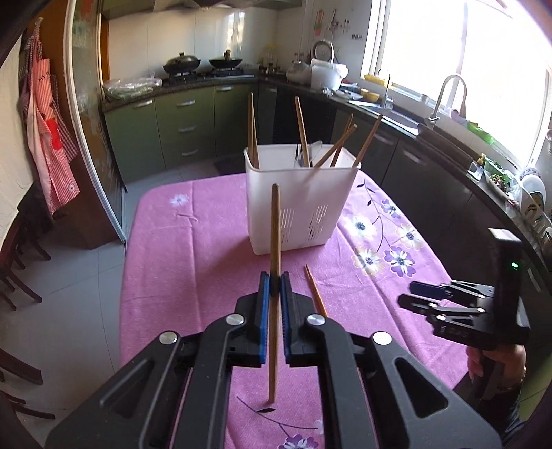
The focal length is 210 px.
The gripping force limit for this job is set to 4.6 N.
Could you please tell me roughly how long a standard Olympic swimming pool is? About 50 metres.
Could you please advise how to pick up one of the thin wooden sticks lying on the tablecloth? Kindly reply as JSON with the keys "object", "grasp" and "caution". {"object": "thin wooden stick", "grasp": "pinch it near the middle, across its narrow width", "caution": "use a gentle grip and avoid dragging the cloth"}
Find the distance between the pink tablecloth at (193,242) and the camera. The camera is 34.2 centimetres from the pink tablecloth at (193,242).
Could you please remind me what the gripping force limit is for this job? It is 4.6 N.
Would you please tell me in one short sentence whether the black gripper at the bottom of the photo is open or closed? The gripper looks open, with a gap between its two fingers.
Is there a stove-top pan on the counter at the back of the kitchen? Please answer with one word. Yes
